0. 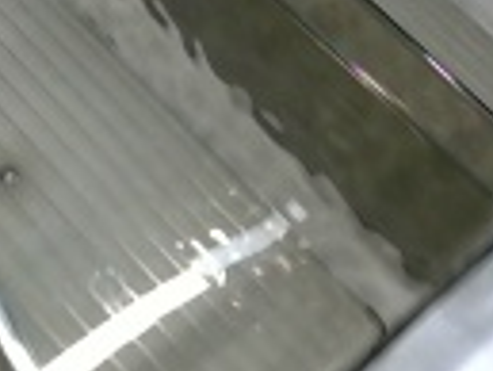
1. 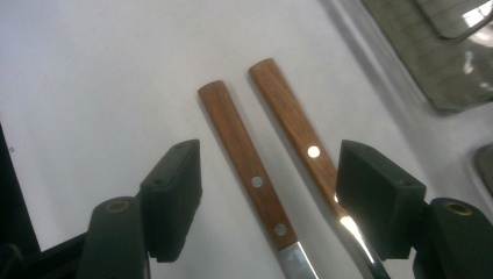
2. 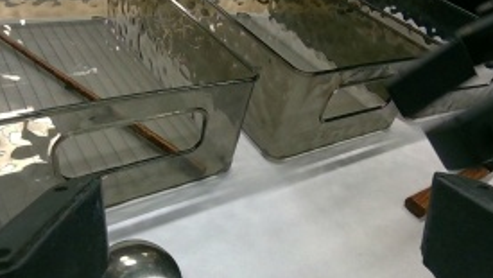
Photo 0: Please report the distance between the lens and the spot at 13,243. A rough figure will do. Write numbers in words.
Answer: Twenty-seven centimetres.
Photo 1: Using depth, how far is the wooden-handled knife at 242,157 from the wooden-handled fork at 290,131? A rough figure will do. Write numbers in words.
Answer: Three centimetres.
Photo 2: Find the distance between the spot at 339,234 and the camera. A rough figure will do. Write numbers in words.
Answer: Twenty-five centimetres.
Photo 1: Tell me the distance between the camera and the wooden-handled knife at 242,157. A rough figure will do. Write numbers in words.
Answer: Fourteen centimetres.
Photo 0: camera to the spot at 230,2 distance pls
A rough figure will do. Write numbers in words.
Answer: Twenty-nine centimetres.
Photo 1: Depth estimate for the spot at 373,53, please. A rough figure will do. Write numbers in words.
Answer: Sixteen centimetres.
